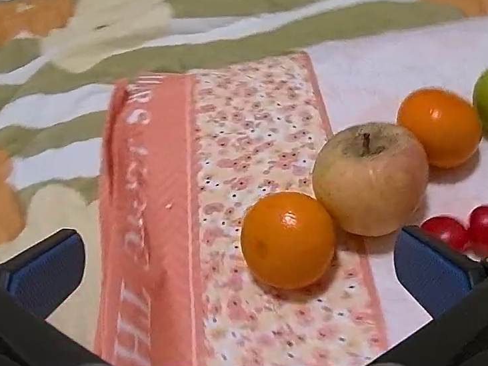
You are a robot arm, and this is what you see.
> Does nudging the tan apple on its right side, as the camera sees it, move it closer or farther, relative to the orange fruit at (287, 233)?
closer
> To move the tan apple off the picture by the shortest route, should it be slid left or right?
right
